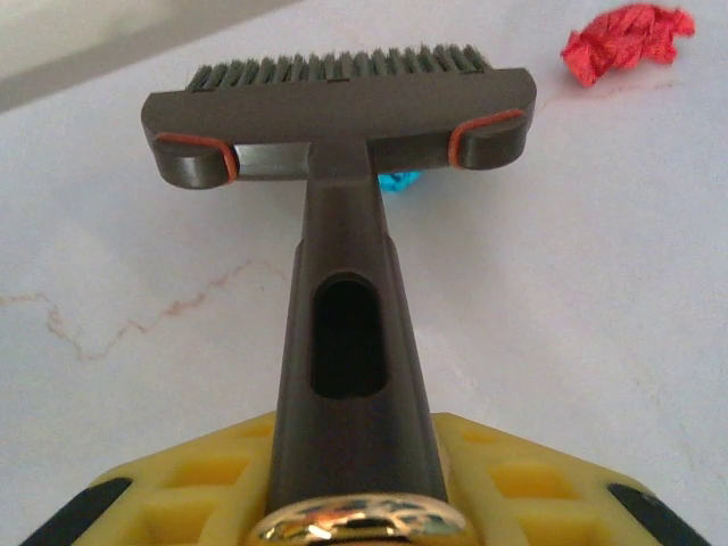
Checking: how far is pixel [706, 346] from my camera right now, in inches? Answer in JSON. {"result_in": 6.7}
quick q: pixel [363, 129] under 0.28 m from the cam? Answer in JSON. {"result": true}
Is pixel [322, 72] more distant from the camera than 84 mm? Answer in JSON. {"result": true}
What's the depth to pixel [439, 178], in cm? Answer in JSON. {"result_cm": 22.5}
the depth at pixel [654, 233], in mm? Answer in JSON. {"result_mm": 198}
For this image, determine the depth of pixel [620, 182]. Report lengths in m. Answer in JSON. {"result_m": 0.214}
